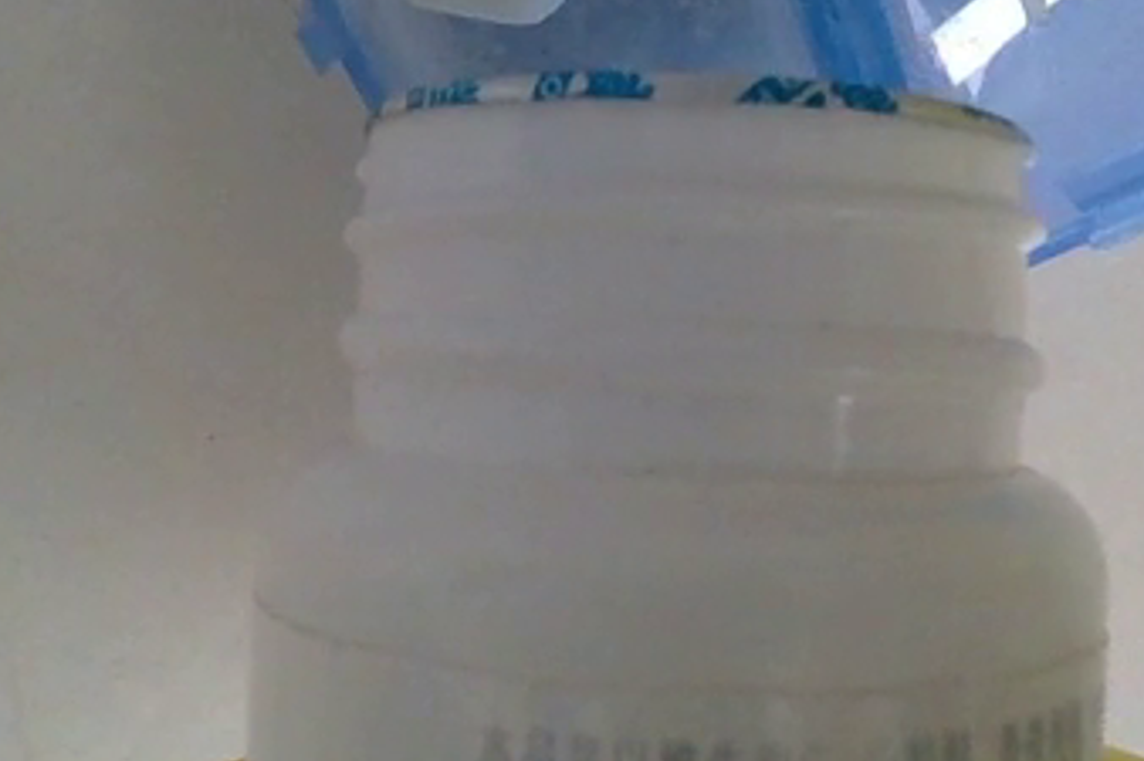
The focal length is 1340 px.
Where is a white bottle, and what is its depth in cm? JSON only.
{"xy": [678, 630], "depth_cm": 5.2}
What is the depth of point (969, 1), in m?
0.078
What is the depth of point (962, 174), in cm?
6.1
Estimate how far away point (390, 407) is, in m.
0.061
